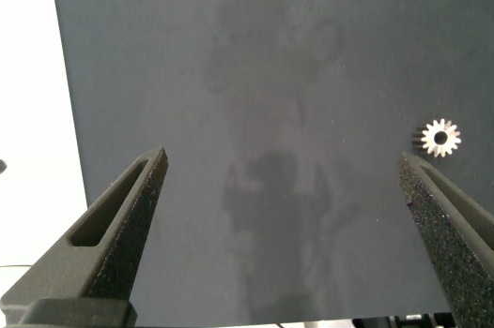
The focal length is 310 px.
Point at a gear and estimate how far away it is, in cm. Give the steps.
Location: (437, 140)
Opposite edges: (420, 127), (457, 147)
Size in the image = √((457 − 420)² + (147 − 127)²) = 42 px
Real size ≈ 4.5 cm
Distance from the camera = focal length × real size / size in the image = 310 × 4.5 / 42 = 33.2 cm
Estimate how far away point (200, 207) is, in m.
0.390
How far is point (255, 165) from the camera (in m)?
0.380
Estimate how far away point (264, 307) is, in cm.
39.6
